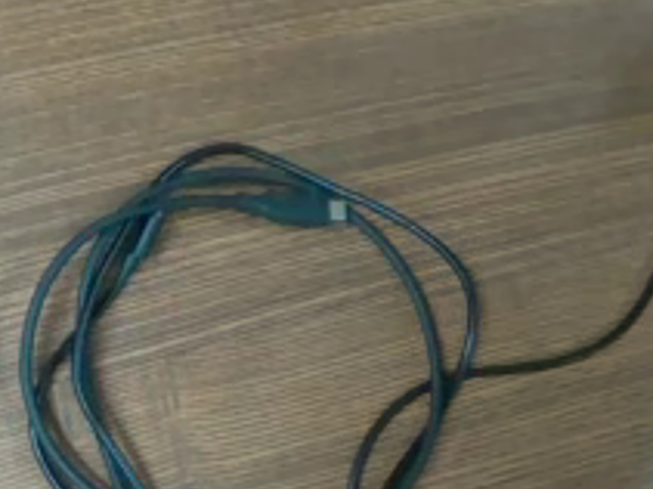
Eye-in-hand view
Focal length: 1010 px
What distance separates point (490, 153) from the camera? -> It's 0.390 m away.
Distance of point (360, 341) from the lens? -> 0.360 m from the camera.
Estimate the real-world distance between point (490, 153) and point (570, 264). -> Roughly 0.052 m in a straight line.
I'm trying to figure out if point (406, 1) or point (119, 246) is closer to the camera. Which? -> Going with point (119, 246).
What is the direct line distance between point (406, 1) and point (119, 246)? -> It comes to 0.152 m.
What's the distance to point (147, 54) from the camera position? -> Roughly 0.370 m.
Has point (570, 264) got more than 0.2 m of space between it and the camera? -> Yes.
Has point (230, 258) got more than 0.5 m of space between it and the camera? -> No.
